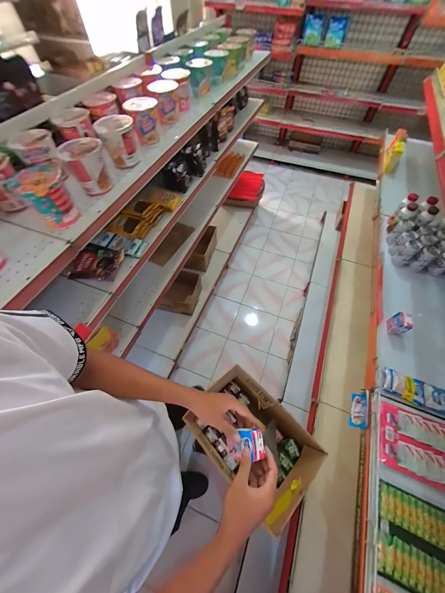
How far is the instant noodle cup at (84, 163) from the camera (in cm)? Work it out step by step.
Edge pixels: (77, 138), (93, 196)
True size ≈ 16.3 cm
Apparent size = sqrt((93 - 77)^2 + (196 - 138)^2) = 60 px
Focal length ≈ 220 px
Distance from the camera = focal length * true size / apparent size = 220 * 16.3 / 60 = 59.8 cm
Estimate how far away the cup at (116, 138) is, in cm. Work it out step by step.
Edge pixels: (111, 114), (123, 169)
True size ≈ 16.9 cm
Apparent size = sqrt((123 - 111)^2 + (169 - 114)^2) = 56 px
Distance from the camera = focal length * true size / apparent size = 220 * 16.9 / 56 = 66.4 cm
